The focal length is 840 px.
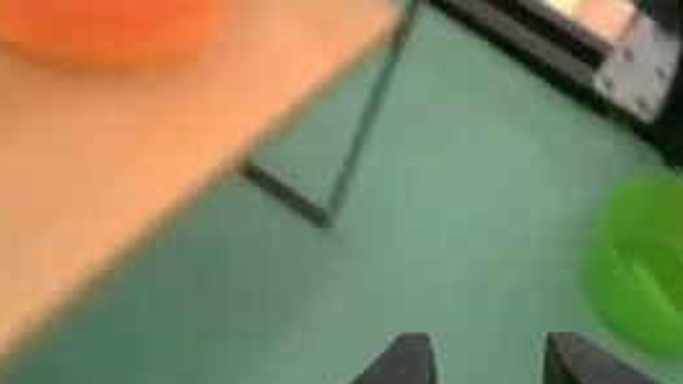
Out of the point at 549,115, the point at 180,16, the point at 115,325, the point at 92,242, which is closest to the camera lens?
the point at 92,242

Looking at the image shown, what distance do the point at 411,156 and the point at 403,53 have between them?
11.4 centimetres

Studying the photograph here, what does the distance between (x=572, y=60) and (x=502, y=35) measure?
0.198 feet

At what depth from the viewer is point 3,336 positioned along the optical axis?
0.23 m

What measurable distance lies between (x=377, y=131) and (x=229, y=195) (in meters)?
0.12

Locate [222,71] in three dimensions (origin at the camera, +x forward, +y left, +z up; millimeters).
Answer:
(319, 43, 44)

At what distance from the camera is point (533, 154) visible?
592 millimetres

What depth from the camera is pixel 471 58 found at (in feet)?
2.15

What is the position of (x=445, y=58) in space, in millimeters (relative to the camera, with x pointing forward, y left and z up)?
(645, -81, 102)

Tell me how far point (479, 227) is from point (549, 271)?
0.170ft

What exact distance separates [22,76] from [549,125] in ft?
1.39

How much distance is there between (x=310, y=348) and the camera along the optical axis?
0.43 m

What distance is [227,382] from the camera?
40.6 cm

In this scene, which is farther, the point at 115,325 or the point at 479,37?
the point at 479,37

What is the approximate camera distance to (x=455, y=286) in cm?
48.9

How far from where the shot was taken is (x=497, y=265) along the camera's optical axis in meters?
0.51

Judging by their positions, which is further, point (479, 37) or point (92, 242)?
point (479, 37)

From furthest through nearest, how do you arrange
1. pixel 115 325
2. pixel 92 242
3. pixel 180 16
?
1. pixel 115 325
2. pixel 180 16
3. pixel 92 242

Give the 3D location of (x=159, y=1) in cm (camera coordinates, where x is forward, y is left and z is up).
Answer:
(28.4, 5.9, 6.2)

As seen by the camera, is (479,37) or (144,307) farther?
(479,37)

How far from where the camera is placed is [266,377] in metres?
0.41

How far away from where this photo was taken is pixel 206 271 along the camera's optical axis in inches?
17.71

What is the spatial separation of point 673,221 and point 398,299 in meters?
0.21
